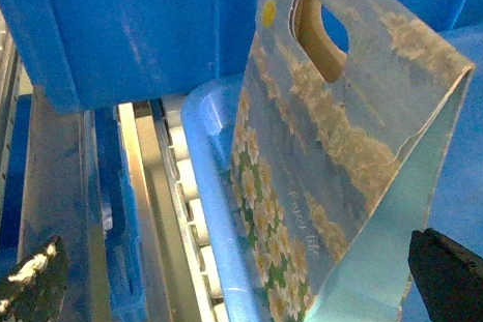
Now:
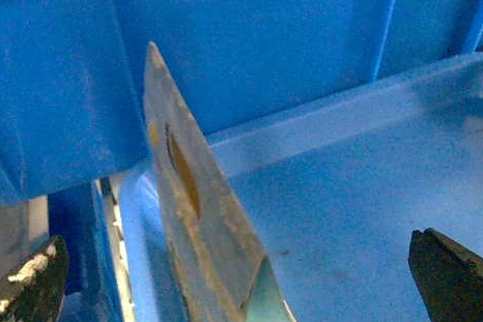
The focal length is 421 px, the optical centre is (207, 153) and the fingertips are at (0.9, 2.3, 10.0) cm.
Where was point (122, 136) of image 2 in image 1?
[178, 62]
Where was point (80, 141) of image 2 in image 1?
[138, 63]
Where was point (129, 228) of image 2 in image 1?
[194, 148]
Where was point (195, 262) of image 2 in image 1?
[309, 140]
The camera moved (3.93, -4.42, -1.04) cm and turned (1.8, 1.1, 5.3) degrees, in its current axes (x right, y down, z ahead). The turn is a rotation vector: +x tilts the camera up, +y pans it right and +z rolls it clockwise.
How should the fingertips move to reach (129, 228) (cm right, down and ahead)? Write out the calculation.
Match in image 1: (194, 148)
Lens distortion: small
Corrected for the turn = (194, 148) rotated by (-1.8, -1.1, -5.3) degrees = (186, 163)
Shift in y = 163 - 228 = -65 px
Pixels from centre = 163 - 153 = 10 px
Depth = (focal length * move down - pixels from centre * move ahead) / shift = (421 * (-4.42) - 10 * (-1.04)) / (-65) = (-1860.82 - (-10.4)) / (-65) = -1850.42 / (-65) = 28.5 cm
Right of the camera = (x - centre x) * depth / focal length = (129 - 207) * 28.5 / 421 = -5.3 cm
Down from the camera = (y - centre y) * depth / focal length = (228 - 153) * 28.5 / 421 = 5.1 cm
From the fingertips = (right, down, depth) - fingertips = (-5.3, 5.1, 28.5) - (0.9, 2.3, 10.0) = (-6.2, 2.8, 18.5) cm
Between the fingers? no
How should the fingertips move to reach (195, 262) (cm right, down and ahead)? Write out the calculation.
Match in image 1: (309, 140)
Lens distortion: small
Corrected for the turn = (309, 140) rotated by (-1.8, -1.1, -5.3) degrees = (299, 144)
Shift in y = 144 - 262 = -118 px
Pixels from centre = 144 - 153 = -9 px
Depth = (focal length * move down - pixels from centre * move ahead) / shift = (421 * (-4.42) - (-9) * (-1.04)) / (-118) = (-1860.82 - 9.36) / (-118) = -1870.18 / (-118) = 15.8 cm
Right of the camera = (x - centre x) * depth / focal length = (195 - 207) * 15.8 / 421 = -0.5 cm
Down from the camera = (y - centre y) * depth / focal length = (262 - 153) * 15.8 / 421 = 4.1 cm
From the fingertips = (right, down, depth) - fingertips = (-0.5, 4.1, 15.8) - (0.9, 2.3, 10.0) = (-1.4, 1.8, 5.8) cm
Between the fingers? no
